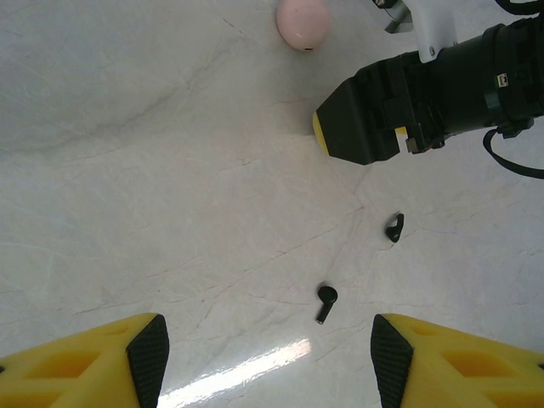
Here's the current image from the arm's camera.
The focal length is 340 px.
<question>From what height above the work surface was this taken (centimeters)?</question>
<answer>The camera is at 24.5 centimetres.</answer>
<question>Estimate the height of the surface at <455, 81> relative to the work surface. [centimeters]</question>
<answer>It's 12.5 centimetres up.</answer>
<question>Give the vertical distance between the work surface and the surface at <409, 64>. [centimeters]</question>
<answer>Its height is 10.9 centimetres.</answer>
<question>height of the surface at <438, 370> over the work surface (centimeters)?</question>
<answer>Its height is 20.3 centimetres.</answer>
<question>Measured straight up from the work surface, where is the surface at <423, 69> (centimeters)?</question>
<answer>Its height is 10.8 centimetres.</answer>
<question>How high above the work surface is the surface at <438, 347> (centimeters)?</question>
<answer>Its height is 19.8 centimetres.</answer>
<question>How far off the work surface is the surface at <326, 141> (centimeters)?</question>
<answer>It's 4.1 centimetres up.</answer>
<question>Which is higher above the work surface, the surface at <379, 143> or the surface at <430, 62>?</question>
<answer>The surface at <430, 62> is higher.</answer>
